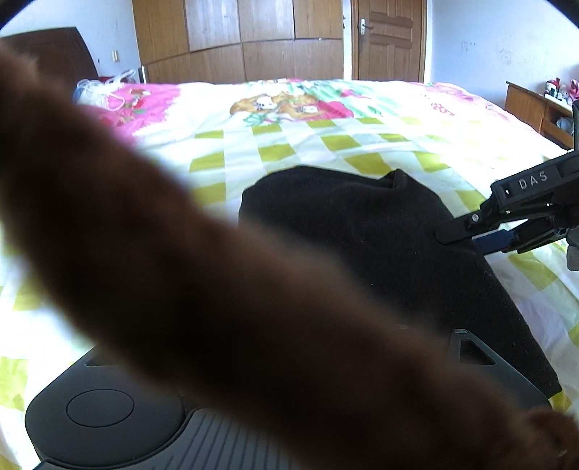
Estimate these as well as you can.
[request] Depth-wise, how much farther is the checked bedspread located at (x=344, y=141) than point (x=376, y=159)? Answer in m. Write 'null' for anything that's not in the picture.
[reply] 0.068 metres.
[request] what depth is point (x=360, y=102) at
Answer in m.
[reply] 0.626 metres.
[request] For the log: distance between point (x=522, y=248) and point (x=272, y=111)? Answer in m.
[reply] 0.589 metres.
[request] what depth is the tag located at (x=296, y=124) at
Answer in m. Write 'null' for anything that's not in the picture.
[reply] null
